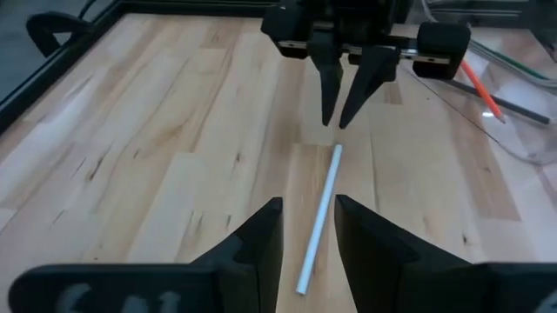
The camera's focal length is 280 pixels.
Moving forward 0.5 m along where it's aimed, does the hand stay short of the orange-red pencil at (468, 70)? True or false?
False.
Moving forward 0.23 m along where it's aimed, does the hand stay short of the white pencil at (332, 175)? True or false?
False.
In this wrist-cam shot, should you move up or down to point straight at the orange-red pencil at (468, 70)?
Up.
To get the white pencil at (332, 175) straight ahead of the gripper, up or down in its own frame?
Down.
